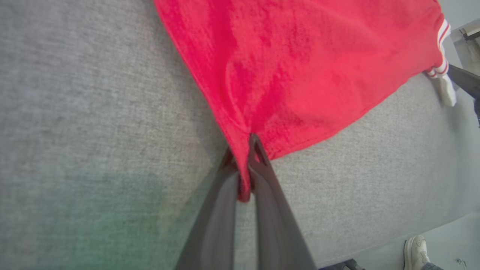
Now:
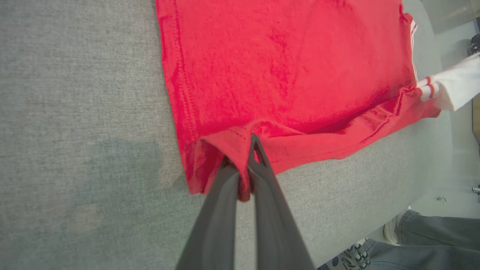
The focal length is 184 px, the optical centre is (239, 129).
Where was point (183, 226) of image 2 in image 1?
[133, 26]
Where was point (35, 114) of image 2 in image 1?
out of view
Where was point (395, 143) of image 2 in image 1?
[440, 110]
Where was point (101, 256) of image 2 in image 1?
out of view
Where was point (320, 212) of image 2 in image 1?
[353, 139]
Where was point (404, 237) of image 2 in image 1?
out of view
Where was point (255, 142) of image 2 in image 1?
on the gripper
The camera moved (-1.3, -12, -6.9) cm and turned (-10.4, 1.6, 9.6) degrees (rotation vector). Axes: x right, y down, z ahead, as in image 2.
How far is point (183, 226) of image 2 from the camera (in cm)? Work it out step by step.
Same point in image 1: (133, 26)
Lens distortion: small
Corrected for the turn = (133, 26) rotated by (10.4, -1.6, -9.6) degrees = (91, -2)
Disparity in y = -2 − 226 = -228 px
Pixels from centre = -2 − 129 = -131 px
Depth = (focal length × move down − pixels from centre × move ahead) / disparity = (184 × (-12) − (-131) × (-6.9)) / (-228) = (-2208 − 903.9) / (-228) = -3111.9 / (-228) = 13.6 cm
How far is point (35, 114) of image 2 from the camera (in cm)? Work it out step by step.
Same point in image 1: out of view, so can't triangulate
Estimated depth ≈ 9.9 cm
